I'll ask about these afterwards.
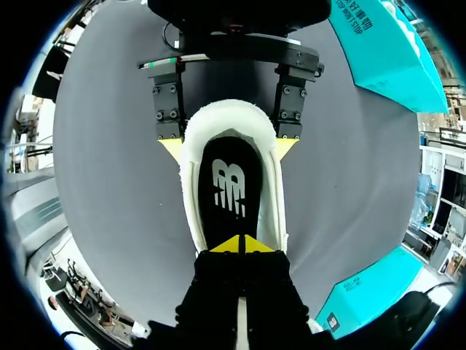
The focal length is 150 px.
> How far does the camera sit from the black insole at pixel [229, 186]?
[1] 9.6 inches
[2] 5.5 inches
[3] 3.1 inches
[2] 5.5 inches
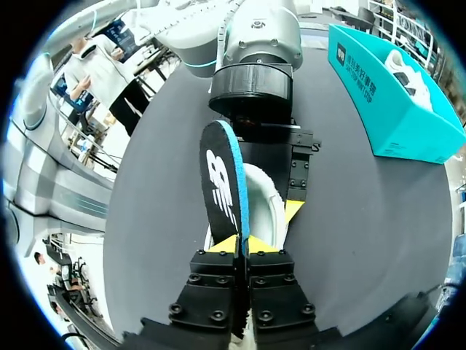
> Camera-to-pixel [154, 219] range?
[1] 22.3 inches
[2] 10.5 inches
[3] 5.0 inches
[2] 10.5 inches
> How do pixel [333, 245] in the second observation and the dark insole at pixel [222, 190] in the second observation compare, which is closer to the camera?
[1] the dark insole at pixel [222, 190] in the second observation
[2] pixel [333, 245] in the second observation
[1] the dark insole at pixel [222, 190] in the second observation
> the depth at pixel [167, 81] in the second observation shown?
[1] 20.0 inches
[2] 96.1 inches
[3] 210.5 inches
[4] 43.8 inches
[1] 20.0 inches
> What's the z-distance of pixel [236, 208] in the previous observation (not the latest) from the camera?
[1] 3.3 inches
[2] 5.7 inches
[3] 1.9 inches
[2] 5.7 inches
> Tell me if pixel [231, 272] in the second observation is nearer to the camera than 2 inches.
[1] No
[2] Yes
[1] No
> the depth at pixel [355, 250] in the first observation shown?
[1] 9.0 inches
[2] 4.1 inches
[1] 9.0 inches
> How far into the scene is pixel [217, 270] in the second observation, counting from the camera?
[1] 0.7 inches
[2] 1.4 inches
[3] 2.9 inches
[3] 2.9 inches
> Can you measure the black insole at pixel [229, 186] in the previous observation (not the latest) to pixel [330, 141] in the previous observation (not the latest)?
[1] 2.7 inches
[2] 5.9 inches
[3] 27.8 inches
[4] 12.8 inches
[2] 5.9 inches
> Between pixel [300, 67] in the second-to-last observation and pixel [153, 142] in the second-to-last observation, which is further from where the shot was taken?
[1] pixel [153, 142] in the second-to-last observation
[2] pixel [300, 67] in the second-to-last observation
[1] pixel [153, 142] in the second-to-last observation
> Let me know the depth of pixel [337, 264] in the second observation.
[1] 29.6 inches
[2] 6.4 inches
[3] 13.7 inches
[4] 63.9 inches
[2] 6.4 inches
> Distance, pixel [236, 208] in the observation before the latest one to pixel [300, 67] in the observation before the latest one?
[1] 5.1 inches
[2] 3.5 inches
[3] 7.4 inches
[1] 5.1 inches
